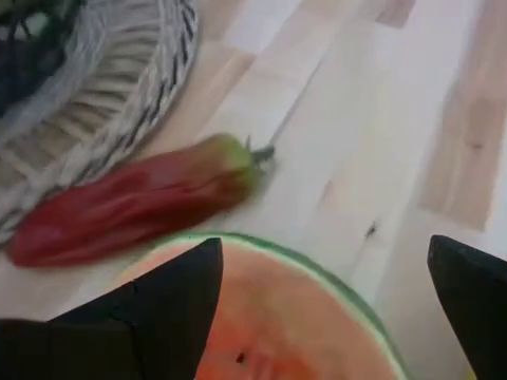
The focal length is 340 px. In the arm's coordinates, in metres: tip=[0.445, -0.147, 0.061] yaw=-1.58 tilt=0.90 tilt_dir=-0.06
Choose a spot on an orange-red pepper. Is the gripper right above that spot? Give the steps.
Orange-red pepper: at (167, 191)
Where the gripper would land: (318, 272)
Error right in the image ≈ -0.068 m
Error up in the image ≈ 0.046 m
Image right, in the arm's axes = (cos(yaw), sin(yaw)) = (cos(-1.58), sin(-1.58)) = (-0.009, -1.000)
Image up, in the arm's axes = (-sin(yaw), cos(yaw)) = (1.000, -0.009)
Move = error right × image right + error up × image up = -0.068 × (-0.009, -1.000) + 0.046 × (1.000, -0.009) = (0.047, 0.068) m
Target = tip + move = (0.445, -0.147) + (0.047, 0.068) = (0.492, -0.079) m
Length of the move = √(0.047² + 0.068²) = 0.083 m
Lined up (within 0.02 m)? 0.083 ≥ 0.02, so no
